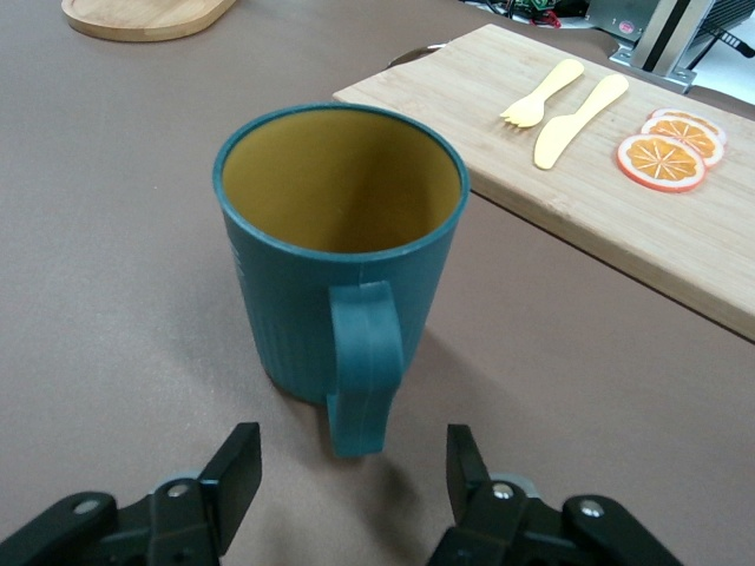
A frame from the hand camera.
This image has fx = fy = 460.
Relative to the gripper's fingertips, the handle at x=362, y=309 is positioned 0 in right, 2 in up and 1 in back.
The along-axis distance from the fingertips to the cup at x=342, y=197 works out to 2 in.
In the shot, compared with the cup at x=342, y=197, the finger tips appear lower.
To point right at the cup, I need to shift 0 in left and 4 in up.
